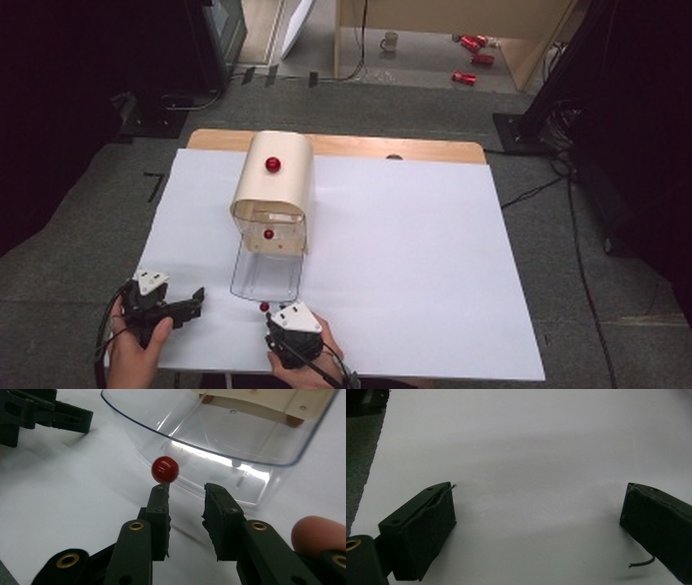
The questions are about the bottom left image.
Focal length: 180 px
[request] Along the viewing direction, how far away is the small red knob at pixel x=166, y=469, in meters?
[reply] 0.110
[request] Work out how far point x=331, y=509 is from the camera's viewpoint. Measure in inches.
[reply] 4.7
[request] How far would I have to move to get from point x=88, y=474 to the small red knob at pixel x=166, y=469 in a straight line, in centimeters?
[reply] 9.2
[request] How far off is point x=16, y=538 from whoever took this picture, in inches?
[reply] 5.3
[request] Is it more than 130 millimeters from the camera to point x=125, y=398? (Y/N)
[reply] Y
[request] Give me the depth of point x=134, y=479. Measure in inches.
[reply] 6.1
